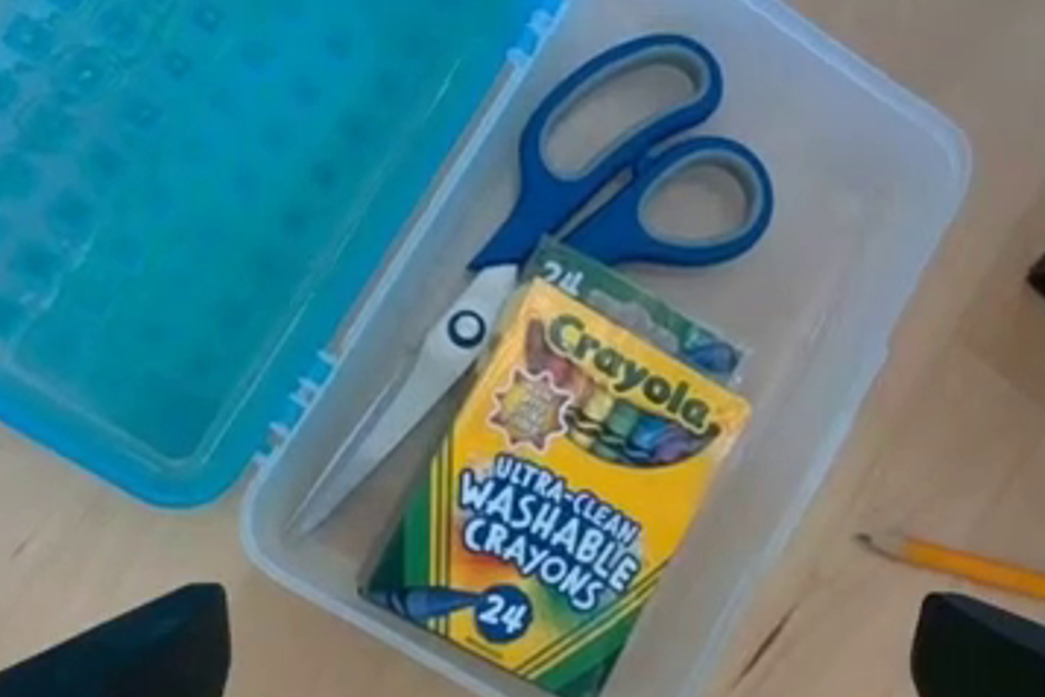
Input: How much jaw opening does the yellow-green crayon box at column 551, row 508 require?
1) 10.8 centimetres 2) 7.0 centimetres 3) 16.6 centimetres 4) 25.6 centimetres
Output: 2
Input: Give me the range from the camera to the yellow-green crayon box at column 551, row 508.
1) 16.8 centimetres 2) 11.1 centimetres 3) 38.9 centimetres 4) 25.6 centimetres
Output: 4
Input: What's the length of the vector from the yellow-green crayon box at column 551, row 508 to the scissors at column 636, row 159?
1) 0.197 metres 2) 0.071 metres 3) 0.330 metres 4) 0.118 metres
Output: 4
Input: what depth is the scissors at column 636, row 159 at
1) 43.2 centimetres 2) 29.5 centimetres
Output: 2
